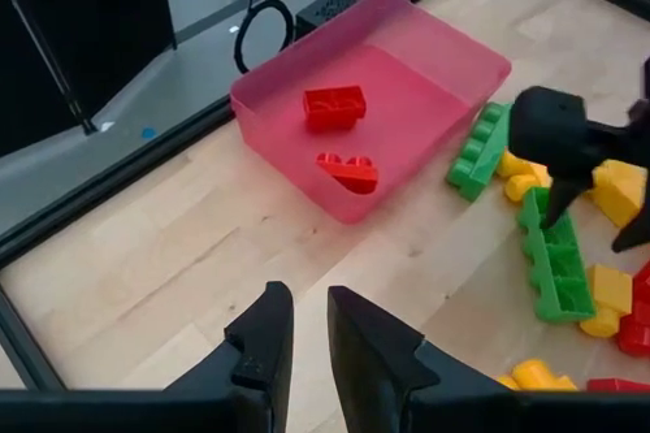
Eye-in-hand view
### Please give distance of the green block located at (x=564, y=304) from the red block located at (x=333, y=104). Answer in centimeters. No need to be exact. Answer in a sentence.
The red block located at (x=333, y=104) lies at a distance from the green block located at (x=564, y=304) of about 29 centimeters.

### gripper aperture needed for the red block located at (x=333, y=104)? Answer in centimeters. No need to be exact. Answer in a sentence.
A gripper closing on the red block located at (x=333, y=104) needs an opening of about 4 centimeters.

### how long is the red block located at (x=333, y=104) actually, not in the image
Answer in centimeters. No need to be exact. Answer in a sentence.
The physical length of the red block located at (x=333, y=104) comes to roughly 7 centimeters.

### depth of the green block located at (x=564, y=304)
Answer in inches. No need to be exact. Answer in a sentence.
In this image, the depth of the green block located at (x=564, y=304) is roughly 14 inches.

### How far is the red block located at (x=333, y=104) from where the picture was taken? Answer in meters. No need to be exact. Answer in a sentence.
The red block located at (x=333, y=104) has a depth from the camera of 0.46 meters.

